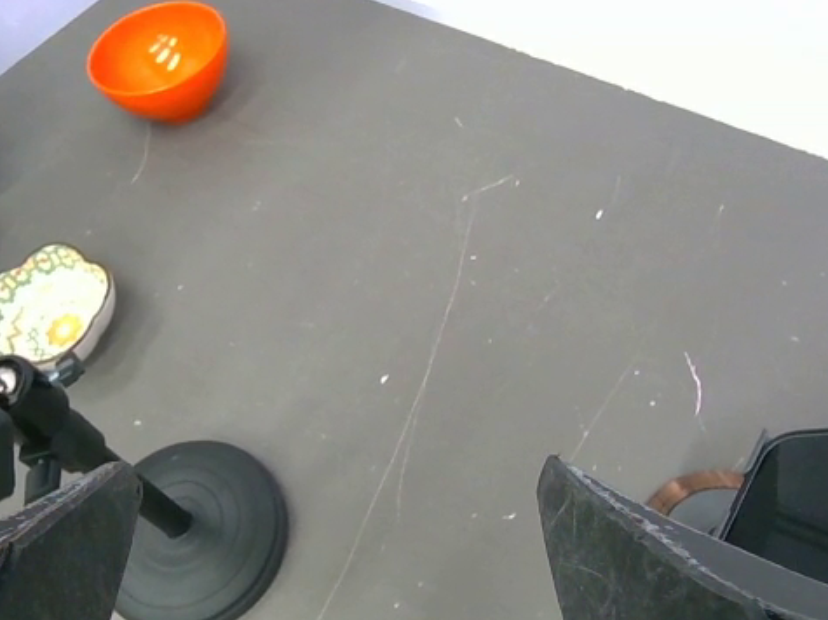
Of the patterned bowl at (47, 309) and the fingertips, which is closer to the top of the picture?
The patterned bowl at (47, 309) is closer to the top edge than the fingertips.

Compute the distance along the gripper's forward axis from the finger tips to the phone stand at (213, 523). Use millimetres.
Approx. 104 mm.

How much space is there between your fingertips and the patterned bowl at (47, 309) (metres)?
It measures 0.404 m.

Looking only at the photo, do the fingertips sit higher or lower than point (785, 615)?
In the photo, the fingertips appear higher than point (785, 615).

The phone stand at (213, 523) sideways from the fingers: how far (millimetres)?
Roughly 74 mm to the left.

